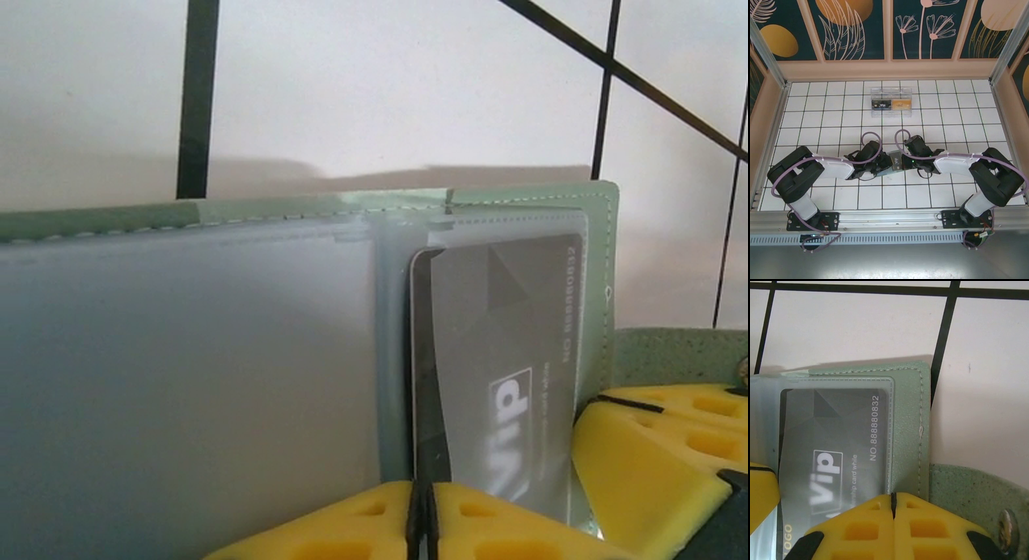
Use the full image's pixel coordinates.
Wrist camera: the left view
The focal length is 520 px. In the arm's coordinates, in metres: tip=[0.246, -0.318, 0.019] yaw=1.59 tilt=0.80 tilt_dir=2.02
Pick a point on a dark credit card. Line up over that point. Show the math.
Dark credit card: at (505, 340)
Spot straight below the gripper: (390, 487)
Offset right in the image ~ 0.023 m
Offset up in the image ~ 0.028 m
Image right, in the arm's axes = (cos(yaw), sin(yaw)) = (cos(1.59), sin(1.59)) = (-0.019, 1.000)
Image up, in the arm's axes = (-sin(yaw), cos(yaw)) = (-1.000, -0.019)
Move = offset right * image right + offset up * image up = 0.023 * (-0.019, 1.000) + 0.028 * (-1.000, -0.019) = (-0.028, 0.022) m
Target = tip + move = (0.246, -0.318) + (-0.028, 0.022) = (0.218, -0.296) m
Length of the move = sqrt((-0.028)**2 + 0.022**2) = 0.036 m
Lined up already (within 0.02 m)? 0.036 >= 0.02, so no
